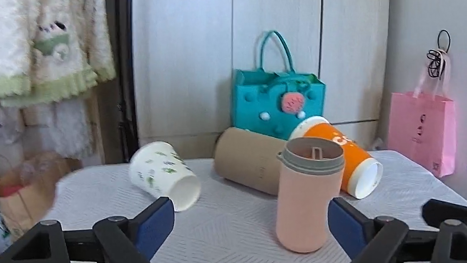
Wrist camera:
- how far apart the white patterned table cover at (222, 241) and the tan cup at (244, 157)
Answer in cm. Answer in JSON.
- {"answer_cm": 12.3}
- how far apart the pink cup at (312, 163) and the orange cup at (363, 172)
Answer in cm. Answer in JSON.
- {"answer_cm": 15.7}
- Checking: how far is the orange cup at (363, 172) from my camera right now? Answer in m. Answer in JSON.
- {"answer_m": 0.389}
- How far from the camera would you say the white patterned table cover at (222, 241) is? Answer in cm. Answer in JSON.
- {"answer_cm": 32.3}
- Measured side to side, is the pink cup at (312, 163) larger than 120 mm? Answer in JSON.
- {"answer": false}
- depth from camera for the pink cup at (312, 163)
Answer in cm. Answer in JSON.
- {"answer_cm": 26.8}
